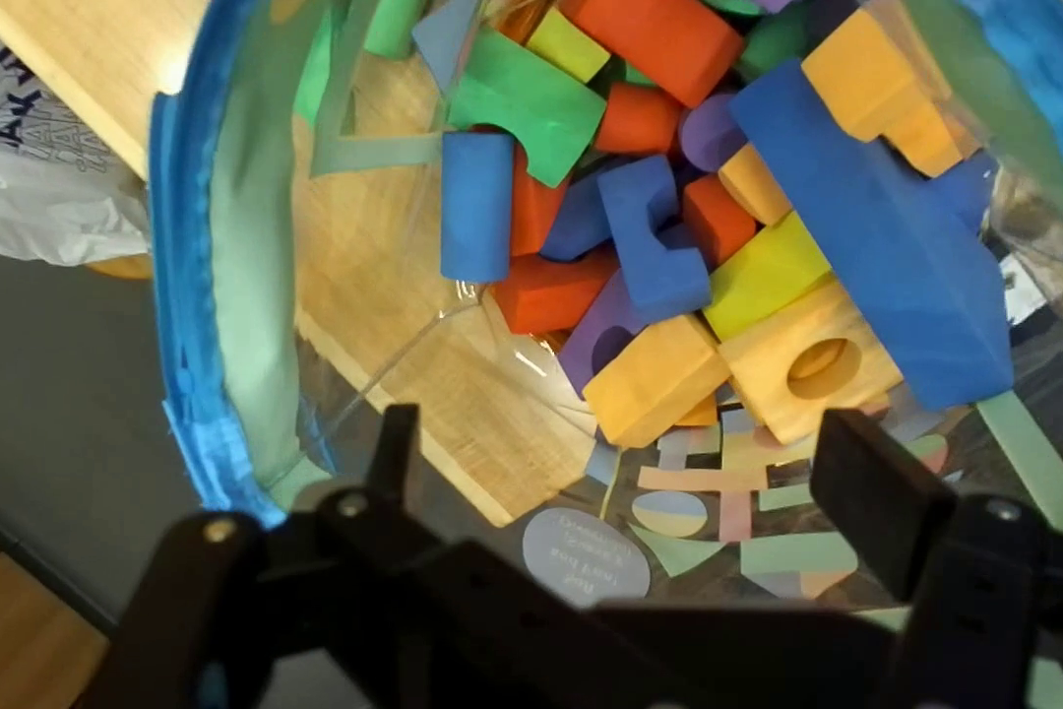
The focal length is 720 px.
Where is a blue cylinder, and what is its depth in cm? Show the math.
Location: (476, 207)
Edge pixels: (473, 282), (478, 133)
Size in the image = sqrt((478 - 473)**2 + (282 - 133)**2) = 149 px
True size ~ 7.7 cm
Depth = focal length * true size / size in the image = 720 * 7.7 / 149 = 37.2 cm
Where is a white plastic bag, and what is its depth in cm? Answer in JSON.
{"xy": [23, 149], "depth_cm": 71.4}
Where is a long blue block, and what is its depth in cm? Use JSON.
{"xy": [880, 245], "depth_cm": 30.7}
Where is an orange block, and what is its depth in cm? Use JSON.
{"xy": [657, 378], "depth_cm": 38.9}
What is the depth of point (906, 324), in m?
0.315
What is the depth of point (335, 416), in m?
0.569
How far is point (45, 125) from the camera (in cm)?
73.7
